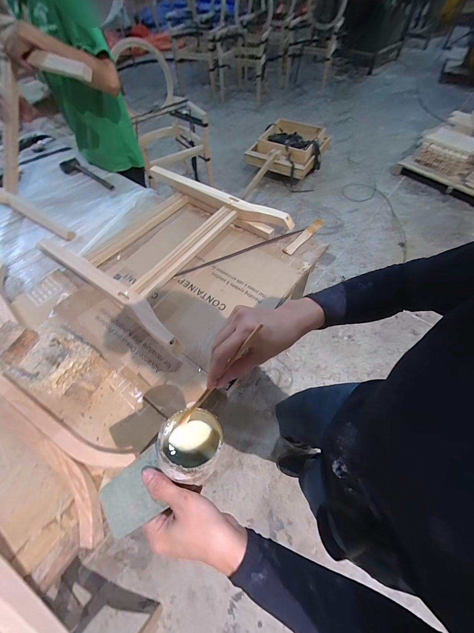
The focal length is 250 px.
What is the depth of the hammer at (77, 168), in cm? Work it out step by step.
Opposite edges: (68, 159), (112, 191)
Actual size parallel to the image plane ≈ 24.1 cm
Size in pixels = √((112 − 68)² + (191 − 159)²) = 54 px
Depth = focal length × actual size / size in pixels = 250 × 24.1 / 54 = 111.6 cm
